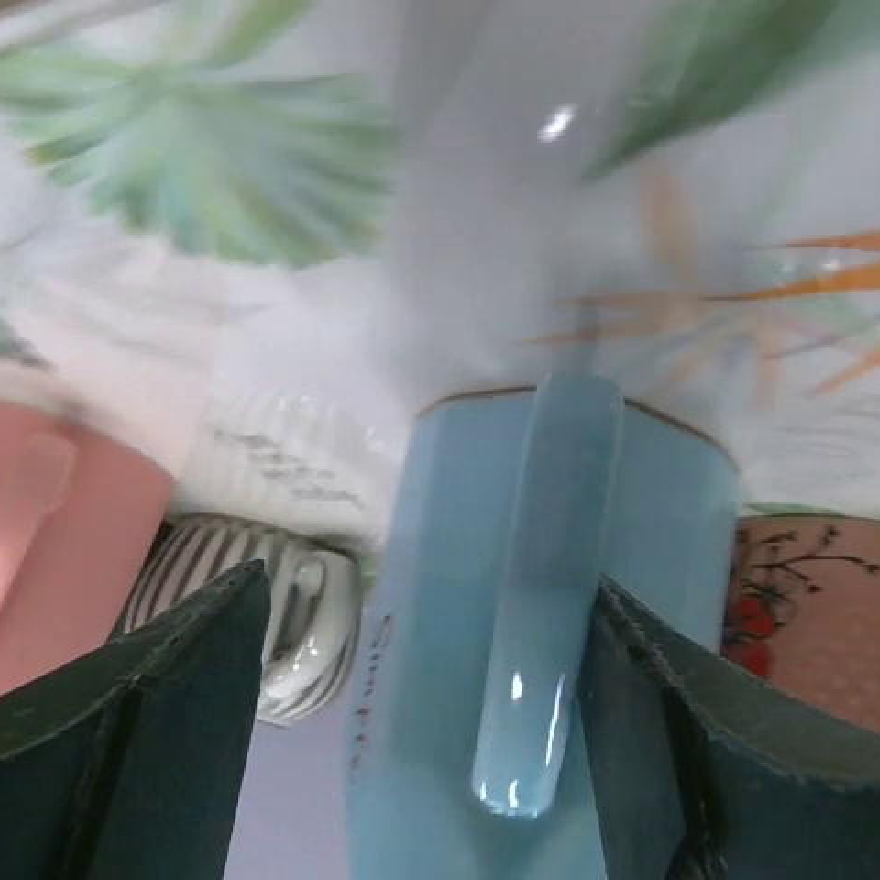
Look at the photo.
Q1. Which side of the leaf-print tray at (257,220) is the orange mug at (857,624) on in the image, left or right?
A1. right

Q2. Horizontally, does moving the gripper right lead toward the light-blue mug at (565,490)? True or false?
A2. true

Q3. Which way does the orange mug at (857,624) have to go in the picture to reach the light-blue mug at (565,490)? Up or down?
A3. up

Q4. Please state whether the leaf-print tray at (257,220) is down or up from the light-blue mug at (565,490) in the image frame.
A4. up

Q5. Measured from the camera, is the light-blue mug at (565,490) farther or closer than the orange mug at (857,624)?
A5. closer

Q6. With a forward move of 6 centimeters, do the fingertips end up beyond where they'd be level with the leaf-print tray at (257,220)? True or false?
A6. true

